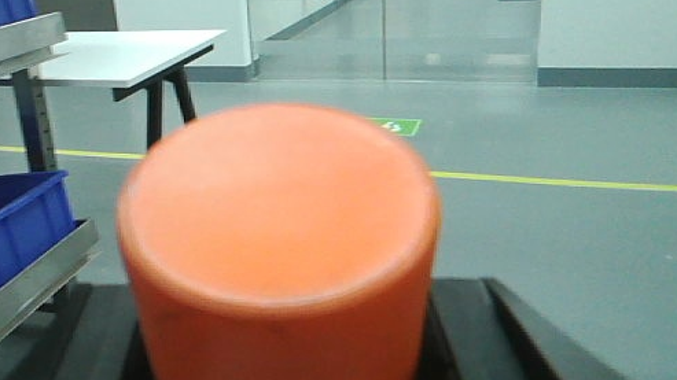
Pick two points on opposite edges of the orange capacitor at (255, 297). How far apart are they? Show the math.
True size ≈ 3.6 cm
Edges: (135, 297), (429, 297)
Size in pixels = 429 − 135 = 294 px
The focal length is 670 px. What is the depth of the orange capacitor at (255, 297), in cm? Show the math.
Depth = focal length × true size / size in pixels = 670 × 3.6 / 294 = 8.2 cm
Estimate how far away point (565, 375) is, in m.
0.078
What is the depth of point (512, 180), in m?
2.959
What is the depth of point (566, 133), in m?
3.477
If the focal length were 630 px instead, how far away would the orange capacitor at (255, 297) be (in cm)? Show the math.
Depth = focal length × true size / size in pixels = 630 × 3.6 / 294 = 7.7 cm
